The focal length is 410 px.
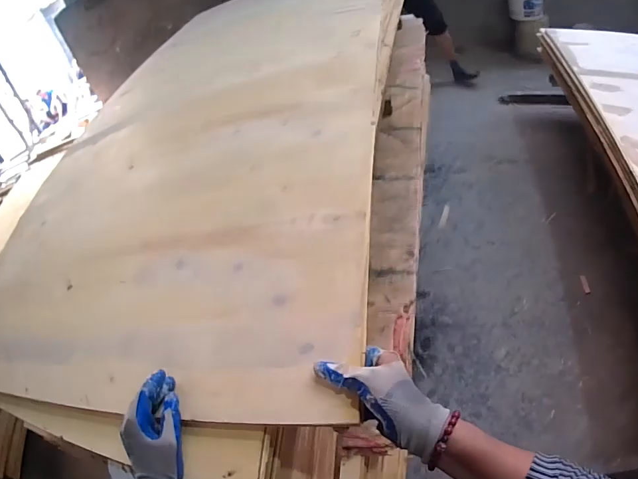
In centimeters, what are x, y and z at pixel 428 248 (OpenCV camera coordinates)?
(48.6, 3.8, 177.1)

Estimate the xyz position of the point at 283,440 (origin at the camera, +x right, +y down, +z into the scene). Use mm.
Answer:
(-60, 272, 515)

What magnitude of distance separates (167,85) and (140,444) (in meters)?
1.19

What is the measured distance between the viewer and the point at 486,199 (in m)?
1.88

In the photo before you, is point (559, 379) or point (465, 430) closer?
point (465, 430)

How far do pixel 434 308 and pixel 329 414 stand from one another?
1255mm

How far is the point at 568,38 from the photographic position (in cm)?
175.5

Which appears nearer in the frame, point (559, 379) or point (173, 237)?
point (173, 237)

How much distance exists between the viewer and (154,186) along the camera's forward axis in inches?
33.07

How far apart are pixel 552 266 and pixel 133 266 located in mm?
1544

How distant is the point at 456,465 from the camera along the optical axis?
1.100 ft

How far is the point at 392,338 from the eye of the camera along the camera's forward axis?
0.83 m

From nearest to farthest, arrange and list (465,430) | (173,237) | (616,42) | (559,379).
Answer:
(465,430) < (173,237) < (559,379) < (616,42)

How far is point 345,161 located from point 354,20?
2.400ft

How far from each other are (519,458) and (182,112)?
1094mm

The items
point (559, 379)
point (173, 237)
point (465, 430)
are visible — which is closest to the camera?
point (465, 430)

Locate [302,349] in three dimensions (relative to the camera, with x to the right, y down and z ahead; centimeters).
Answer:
(-2.2, 12.8, 47.0)

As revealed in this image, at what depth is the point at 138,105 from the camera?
127.1cm

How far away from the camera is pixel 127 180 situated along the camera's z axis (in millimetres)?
913

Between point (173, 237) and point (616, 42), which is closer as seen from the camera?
point (173, 237)

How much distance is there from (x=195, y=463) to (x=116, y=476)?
0.22 m

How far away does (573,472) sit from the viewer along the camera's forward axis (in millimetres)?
286

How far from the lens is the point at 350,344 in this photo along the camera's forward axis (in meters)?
0.46
